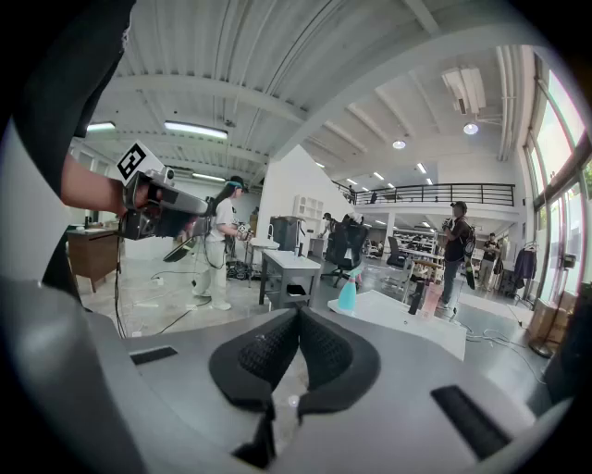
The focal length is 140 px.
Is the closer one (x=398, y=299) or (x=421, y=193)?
(x=398, y=299)

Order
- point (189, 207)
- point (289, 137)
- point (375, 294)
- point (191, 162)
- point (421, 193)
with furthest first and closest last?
point (421, 193) → point (191, 162) → point (289, 137) → point (375, 294) → point (189, 207)

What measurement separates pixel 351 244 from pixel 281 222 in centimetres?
167.1

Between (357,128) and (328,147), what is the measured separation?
1.885 metres

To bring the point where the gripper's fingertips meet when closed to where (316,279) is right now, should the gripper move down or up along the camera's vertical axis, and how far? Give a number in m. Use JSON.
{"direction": "down", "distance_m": 0.392}

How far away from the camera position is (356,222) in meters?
1.989

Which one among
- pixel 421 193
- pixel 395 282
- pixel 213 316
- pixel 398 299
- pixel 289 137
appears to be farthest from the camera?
pixel 421 193

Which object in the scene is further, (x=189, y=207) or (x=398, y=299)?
(x=398, y=299)

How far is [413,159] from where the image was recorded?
5255mm

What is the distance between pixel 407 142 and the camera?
521.7 centimetres

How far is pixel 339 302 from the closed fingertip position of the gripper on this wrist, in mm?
658

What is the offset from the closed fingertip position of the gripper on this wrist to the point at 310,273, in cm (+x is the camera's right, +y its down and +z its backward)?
(13.8, 31.5, -130.7)

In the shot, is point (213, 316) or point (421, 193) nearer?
point (213, 316)

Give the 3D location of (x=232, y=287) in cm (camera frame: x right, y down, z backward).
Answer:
(-115.7, 88.4, -229.5)

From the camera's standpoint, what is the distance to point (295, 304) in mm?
1566

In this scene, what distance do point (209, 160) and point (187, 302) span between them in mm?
4523

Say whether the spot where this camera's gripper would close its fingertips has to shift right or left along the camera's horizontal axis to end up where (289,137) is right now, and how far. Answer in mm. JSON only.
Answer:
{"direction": "left", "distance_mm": 152}

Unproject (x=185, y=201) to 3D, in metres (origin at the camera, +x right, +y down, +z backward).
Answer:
(-0.174, -0.057, -0.181)

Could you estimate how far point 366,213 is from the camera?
736.2cm

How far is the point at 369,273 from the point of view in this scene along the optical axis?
339.9cm

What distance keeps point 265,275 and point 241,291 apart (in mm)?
718

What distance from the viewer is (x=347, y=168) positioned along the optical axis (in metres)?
8.149

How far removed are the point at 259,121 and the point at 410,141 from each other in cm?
752.4

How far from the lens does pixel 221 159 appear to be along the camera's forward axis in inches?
154.47

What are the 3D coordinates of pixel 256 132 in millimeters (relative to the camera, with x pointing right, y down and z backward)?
(-872, -2239, -2523)

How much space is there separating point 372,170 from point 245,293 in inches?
339.21

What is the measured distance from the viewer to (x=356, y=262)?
2.130m
